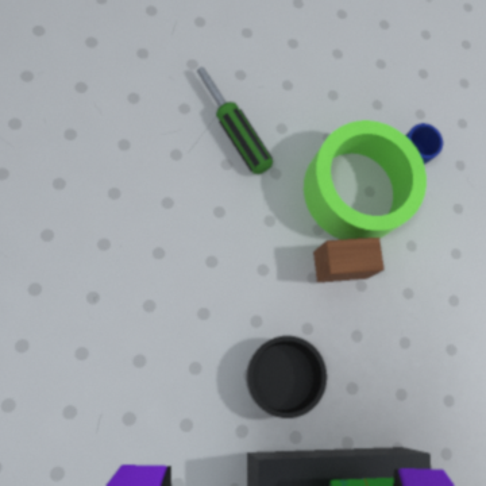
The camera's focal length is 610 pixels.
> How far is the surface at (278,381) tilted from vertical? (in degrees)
90 degrees
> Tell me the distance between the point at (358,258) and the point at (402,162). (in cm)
10.5 cm
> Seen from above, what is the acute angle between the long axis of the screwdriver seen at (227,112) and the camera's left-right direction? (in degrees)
58 degrees
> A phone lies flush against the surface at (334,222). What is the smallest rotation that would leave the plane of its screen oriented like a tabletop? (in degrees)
89 degrees
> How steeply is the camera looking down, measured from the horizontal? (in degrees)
74 degrees
